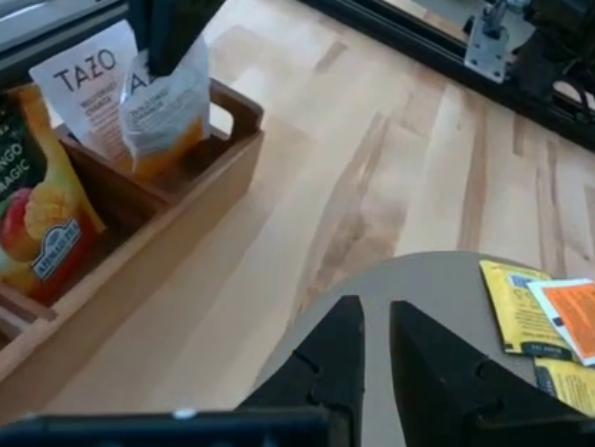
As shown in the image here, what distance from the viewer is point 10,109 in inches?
7.81

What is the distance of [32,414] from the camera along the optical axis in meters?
0.196

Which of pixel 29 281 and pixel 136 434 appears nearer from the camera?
pixel 136 434

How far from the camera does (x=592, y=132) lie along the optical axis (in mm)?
514

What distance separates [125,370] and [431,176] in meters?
0.282

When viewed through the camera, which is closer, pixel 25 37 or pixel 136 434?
pixel 136 434

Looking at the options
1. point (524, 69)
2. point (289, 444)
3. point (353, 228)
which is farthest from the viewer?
point (524, 69)

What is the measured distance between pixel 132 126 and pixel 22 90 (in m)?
0.049

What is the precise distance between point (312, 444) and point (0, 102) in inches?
8.36

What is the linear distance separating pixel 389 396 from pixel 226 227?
13.9 cm

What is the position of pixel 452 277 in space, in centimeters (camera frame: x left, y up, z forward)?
(-11.0, -3.8, 31.8)

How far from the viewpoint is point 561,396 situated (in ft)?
0.883

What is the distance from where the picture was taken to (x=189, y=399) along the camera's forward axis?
0.717 feet

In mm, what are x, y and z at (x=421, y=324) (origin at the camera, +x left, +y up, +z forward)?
(-24, -20, 88)

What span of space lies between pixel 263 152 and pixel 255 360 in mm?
167

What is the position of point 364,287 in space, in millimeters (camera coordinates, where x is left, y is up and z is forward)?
(-43, -40, 291)

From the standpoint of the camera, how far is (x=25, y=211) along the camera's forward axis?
0.203 metres

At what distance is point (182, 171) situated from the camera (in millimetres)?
296

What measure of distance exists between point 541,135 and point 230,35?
355mm

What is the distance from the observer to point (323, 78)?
0.450 metres

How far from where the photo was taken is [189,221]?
24.7 cm

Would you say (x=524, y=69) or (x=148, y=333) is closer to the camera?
(x=148, y=333)

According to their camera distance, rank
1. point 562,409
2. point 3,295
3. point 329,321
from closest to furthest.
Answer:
point 562,409
point 329,321
point 3,295
